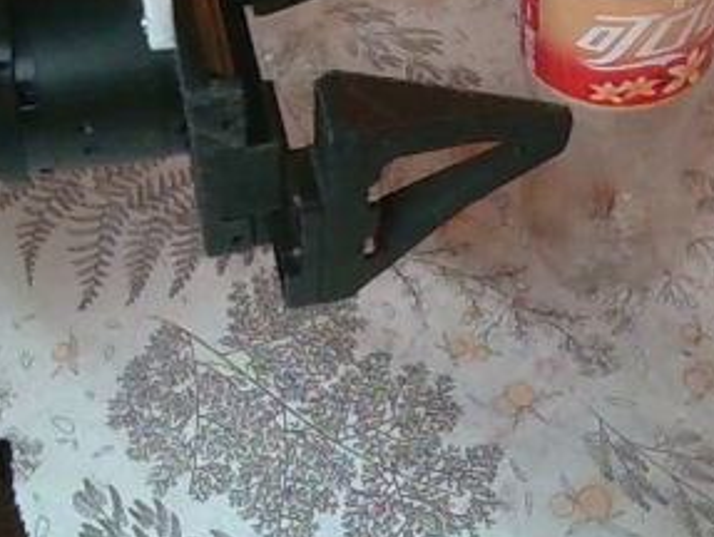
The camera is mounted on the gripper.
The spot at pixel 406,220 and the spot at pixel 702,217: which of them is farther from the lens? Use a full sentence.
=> Of the spot at pixel 406,220 and the spot at pixel 702,217, the more distant from the viewpoint is the spot at pixel 702,217.
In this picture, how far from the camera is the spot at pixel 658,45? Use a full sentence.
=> Looking through the camera, the spot at pixel 658,45 is about 260 mm away.
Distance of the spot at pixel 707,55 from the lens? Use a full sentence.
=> In this image, the depth of the spot at pixel 707,55 is roughly 277 mm.
